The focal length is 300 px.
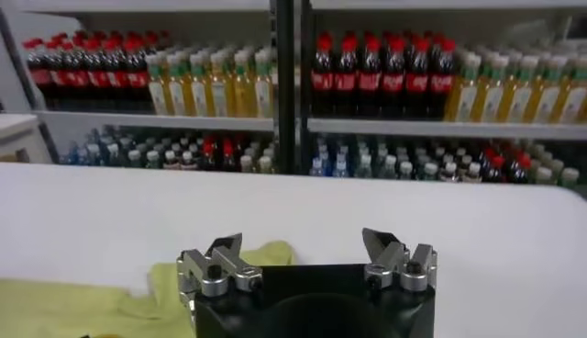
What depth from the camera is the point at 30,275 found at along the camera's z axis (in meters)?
0.315

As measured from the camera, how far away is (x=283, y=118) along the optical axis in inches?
34.69

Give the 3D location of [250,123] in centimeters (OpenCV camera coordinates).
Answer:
(-15.0, -15.2, 97.8)

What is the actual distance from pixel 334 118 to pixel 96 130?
1.032 metres

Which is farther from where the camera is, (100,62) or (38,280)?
(100,62)

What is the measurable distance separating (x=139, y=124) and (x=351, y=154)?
75.4cm

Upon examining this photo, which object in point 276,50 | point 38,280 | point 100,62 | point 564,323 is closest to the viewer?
point 564,323

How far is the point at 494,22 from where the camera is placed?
3.514ft

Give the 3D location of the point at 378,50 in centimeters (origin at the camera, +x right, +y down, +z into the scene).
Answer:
(23.9, -35.2, 88.0)

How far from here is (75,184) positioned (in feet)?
1.572

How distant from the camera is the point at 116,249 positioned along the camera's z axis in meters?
0.349

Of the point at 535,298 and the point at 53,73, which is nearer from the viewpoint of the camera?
the point at 535,298

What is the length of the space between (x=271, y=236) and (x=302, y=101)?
58.2 cm

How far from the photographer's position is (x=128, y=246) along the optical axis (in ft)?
1.160

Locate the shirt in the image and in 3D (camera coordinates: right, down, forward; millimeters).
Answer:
(119, 304), at (-168, 127, 282)

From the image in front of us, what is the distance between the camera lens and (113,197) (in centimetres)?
44.6

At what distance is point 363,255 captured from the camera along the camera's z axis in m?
0.338

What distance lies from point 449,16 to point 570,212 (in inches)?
36.35
